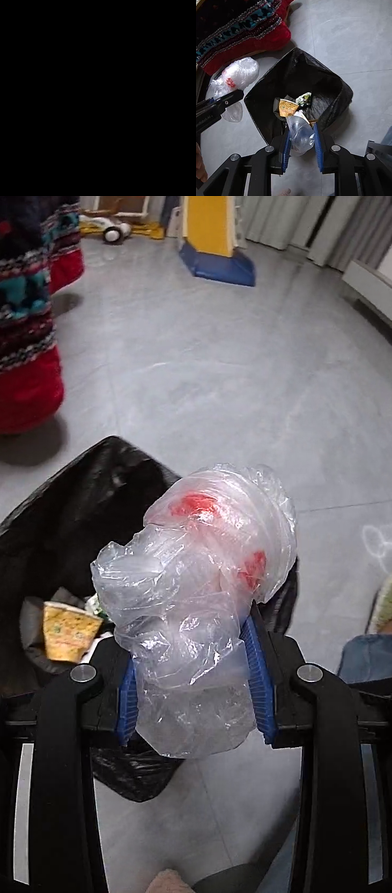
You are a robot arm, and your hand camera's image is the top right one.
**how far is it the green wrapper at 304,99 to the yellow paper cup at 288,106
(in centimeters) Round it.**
about 9 cm

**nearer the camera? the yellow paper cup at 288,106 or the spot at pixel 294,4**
the yellow paper cup at 288,106

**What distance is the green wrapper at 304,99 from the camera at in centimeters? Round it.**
about 57 cm

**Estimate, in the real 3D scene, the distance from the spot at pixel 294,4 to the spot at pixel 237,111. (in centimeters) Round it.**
about 144 cm

